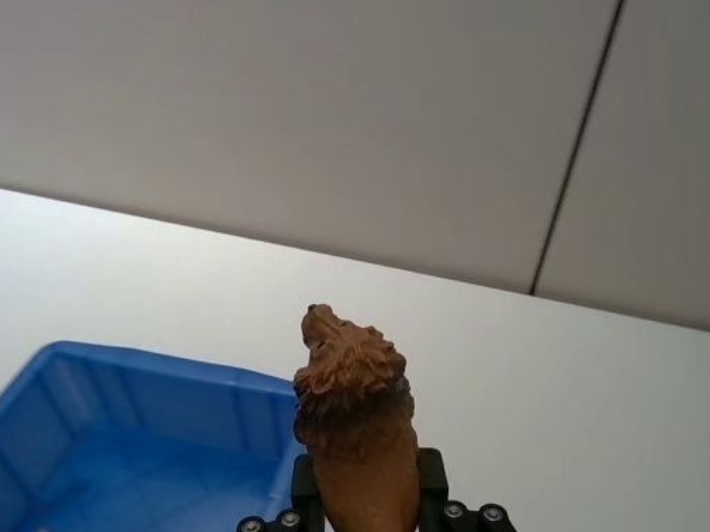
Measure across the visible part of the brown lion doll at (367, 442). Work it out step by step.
True span ≈ 3.1 cm
Opposite edges: (306, 446), (416, 440)
Span in the image = sqrt((416 - 306)^2 + (446 - 440)^2) = 110 px
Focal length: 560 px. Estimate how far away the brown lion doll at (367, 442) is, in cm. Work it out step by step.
Distance = focal length * true span / span in the image = 560 * 3.1 / 110 = 15.8 cm
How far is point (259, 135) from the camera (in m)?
0.488
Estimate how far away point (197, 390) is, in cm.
33.2
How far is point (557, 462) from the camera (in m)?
0.372
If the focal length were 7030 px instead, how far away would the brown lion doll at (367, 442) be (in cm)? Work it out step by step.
Distance = focal length * true span / span in the image = 7030 * 3.1 / 110 = 198.1 cm
